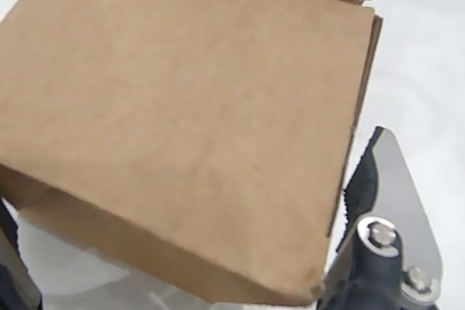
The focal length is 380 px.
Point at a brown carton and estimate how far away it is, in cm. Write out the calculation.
Position in the image: (164, 105)
Opposite edges: (8, 14), (345, 161)
Span in pixels = sqrt((345 - 8)^2 + (161 - 14)^2) = 368 px
True span: about 8.7 cm
Depth = focal length * true span / span in pixels = 380 * 8.7 / 368 = 9.0 cm
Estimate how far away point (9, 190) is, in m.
0.09
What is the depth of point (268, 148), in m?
0.09
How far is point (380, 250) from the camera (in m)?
0.08
